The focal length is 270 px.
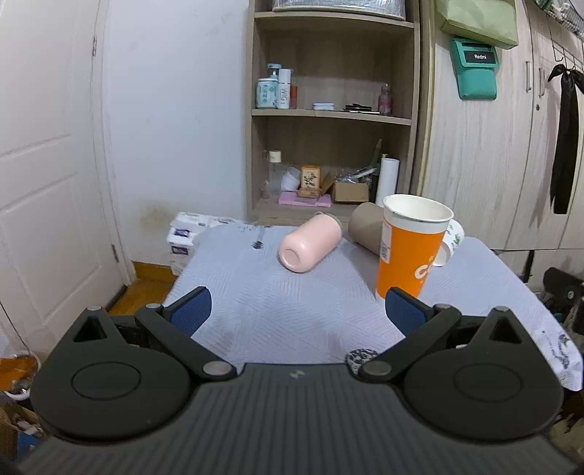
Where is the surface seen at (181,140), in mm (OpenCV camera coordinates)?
(-502, -381, 1092)

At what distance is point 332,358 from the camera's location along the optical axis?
0.825ft

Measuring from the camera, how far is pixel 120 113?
103.6cm

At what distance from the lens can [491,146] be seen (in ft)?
1.974

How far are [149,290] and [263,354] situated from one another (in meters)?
1.385

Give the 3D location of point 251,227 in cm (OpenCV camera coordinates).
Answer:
(-8.5, 0.1, 52.8)

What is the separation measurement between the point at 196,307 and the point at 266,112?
0.686 metres

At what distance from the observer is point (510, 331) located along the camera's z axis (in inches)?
2.70

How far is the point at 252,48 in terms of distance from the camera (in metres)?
0.625

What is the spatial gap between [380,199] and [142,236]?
120.4 centimetres

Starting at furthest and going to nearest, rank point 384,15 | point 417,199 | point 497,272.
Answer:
point 384,15 → point 497,272 → point 417,199

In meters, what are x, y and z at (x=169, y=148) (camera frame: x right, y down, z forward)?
(-0.573, -0.352, 1.109)

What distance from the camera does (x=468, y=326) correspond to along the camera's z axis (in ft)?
0.256

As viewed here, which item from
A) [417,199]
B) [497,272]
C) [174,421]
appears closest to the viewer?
[174,421]

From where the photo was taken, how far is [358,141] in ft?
3.167

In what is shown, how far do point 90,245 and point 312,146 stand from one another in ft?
3.772

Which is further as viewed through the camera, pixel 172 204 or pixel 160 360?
pixel 172 204

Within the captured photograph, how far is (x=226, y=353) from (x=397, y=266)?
21.1cm

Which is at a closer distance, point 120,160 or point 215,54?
point 215,54

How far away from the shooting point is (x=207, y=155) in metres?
1.111

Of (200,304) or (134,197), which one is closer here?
(200,304)

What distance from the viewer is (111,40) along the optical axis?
2.847 ft

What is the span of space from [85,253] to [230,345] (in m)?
1.220
